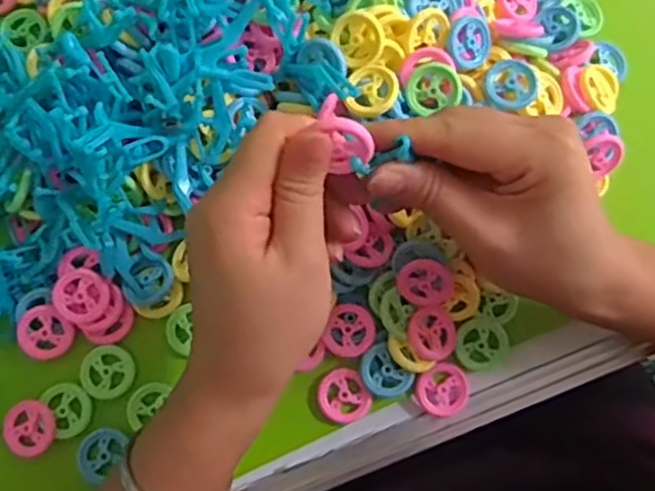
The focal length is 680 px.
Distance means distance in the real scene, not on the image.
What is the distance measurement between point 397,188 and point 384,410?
147mm

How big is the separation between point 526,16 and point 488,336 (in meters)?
0.197

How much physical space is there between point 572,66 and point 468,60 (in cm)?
6.6

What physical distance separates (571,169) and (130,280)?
23.7cm

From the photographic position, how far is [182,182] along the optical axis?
37.3cm

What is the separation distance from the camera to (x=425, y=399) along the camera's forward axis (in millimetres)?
381

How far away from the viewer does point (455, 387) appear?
0.383 meters

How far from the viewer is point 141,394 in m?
0.377

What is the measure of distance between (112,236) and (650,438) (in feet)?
1.284

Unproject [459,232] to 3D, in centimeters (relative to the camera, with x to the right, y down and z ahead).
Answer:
(5.8, -0.6, 30.0)

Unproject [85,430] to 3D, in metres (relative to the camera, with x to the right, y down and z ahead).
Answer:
(-0.133, 0.101, 0.373)

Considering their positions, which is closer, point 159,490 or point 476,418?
point 159,490

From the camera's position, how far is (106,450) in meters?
0.369

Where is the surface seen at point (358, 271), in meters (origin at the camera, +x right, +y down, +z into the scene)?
(0.017, 0.014, 0.379)

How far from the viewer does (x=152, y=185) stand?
38.0cm

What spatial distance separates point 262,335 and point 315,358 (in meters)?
0.103

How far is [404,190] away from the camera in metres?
0.297

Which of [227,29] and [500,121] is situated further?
[227,29]

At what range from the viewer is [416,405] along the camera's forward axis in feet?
1.253

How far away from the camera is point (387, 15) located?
36.6 cm

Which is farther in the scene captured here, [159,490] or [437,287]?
[437,287]
